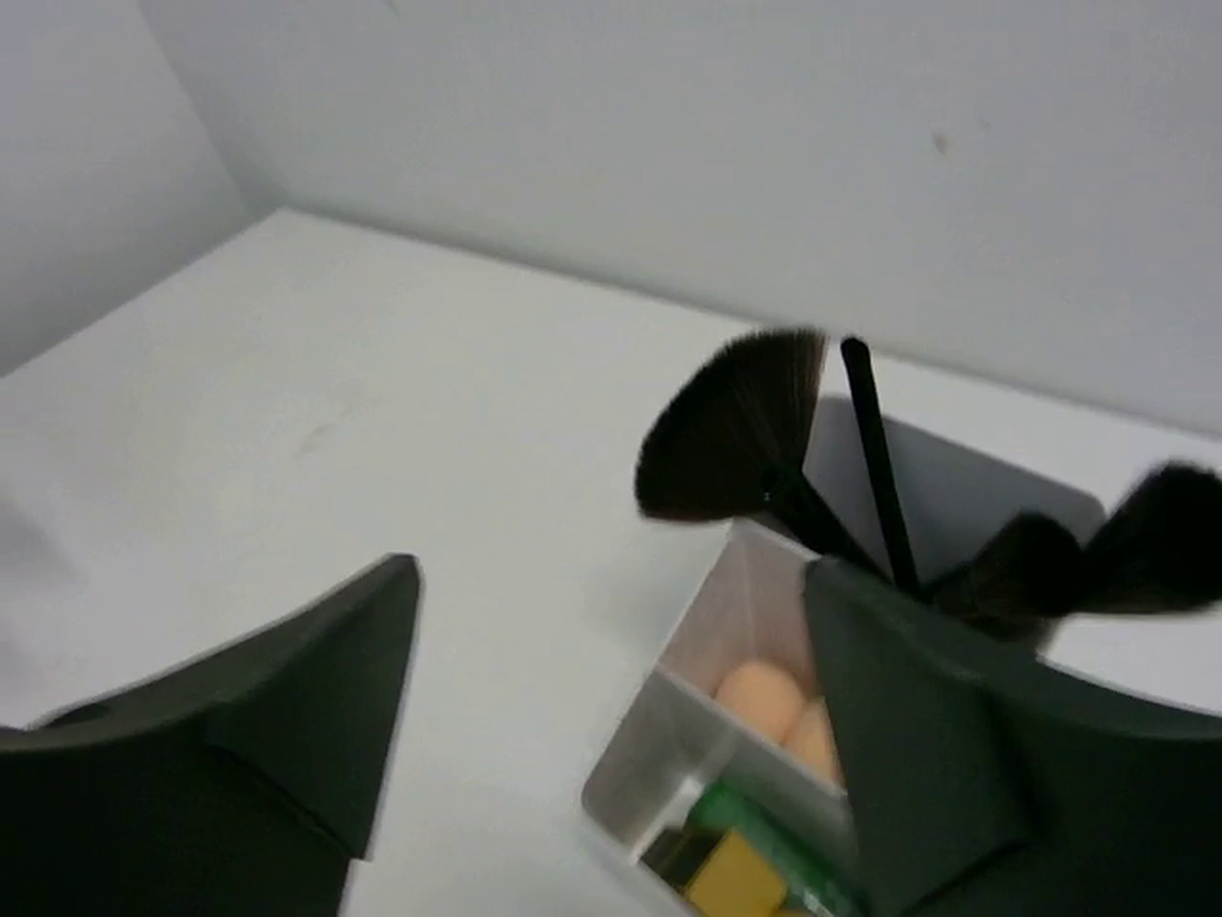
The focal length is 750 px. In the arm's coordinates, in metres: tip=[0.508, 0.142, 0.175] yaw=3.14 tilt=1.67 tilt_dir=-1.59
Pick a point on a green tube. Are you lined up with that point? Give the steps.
Green tube: at (722, 810)
Spot straight below the gripper: (683, 824)
Offset right in the image ≈ 0.012 m
Offset up in the image ≈ 0.013 m
Image right, in the arm's axes = (cos(yaw), sin(yaw)) = (cos(3.14), sin(3.14)) = (-1.000, 0.002)
Image up, in the arm's axes = (-sin(yaw), cos(yaw)) = (-0.002, -1.000)
Move = offset right × image right + offset up × image up = 0.012 × (-1.000, 0.002) + 0.013 × (-0.002, -1.000) = (-0.012, -0.013) m
Target = tip + move = (0.508, 0.142) + (-0.012, -0.013) = (0.496, 0.129) m
Length of the move = √((-0.012)² + (-0.013)²) = 0.018 m
Lined up (within 0.02 m)? 0.018 < 0.02, so yes
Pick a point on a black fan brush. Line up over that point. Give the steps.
Black fan brush: at (722, 453)
Spot straight below the gripper: (683, 824)
Offset right in the image ≈ 0.027 m
Offset up in the image ≈ 0.079 m
Image right, in the arm's axes = (cos(yaw), sin(yaw)) = (cos(3.14), sin(3.14)) = (-1.000, 0.002)
Image up, in the arm's axes = (-sin(yaw), cos(yaw)) = (-0.002, -1.000)
Move = offset right × image right + offset up × image up = 0.027 × (-1.000, 0.002) + 0.079 × (-0.002, -1.000) = (-0.027, -0.079) m
Target = tip + move = (0.508, 0.142) + (-0.027, -0.079) = (0.481, 0.063) m
Length of the move = √((-0.027)² + (-0.079)²) = 0.083 m
Lined up before the move (within 0.02 m)? 0.083 ≥ 0.02, so no
